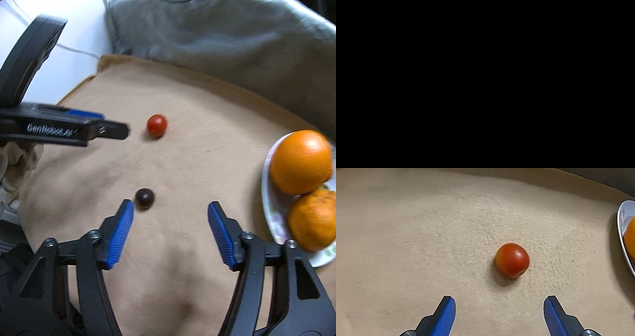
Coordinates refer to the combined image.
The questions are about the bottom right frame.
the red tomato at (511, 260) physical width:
33 mm
